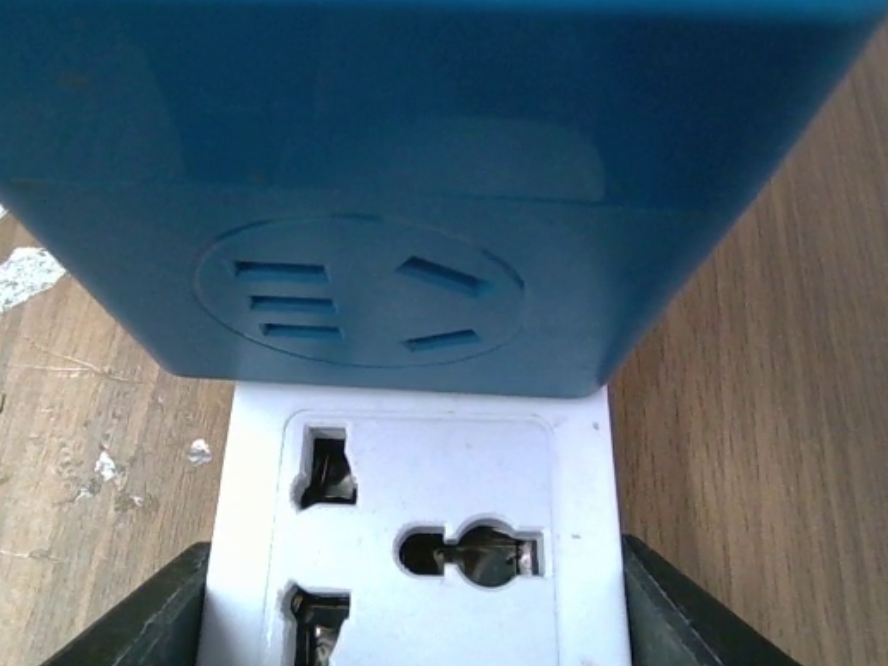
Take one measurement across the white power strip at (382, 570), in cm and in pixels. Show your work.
Actual size ≈ 4.8 cm
Opposite edges: (209, 570), (622, 570)
Apparent size = 622 - 209 = 413 px
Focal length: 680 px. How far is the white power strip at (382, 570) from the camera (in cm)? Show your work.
Depth = focal length * actual size / apparent size = 680 * 4.8 / 413 = 7.9 cm
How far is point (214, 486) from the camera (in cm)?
11.3
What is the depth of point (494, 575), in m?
0.077
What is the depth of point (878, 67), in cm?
15.2
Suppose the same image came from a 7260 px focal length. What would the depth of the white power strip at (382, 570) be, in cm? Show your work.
Depth = focal length * actual size / apparent size = 7260 * 4.8 / 413 = 84.4 cm
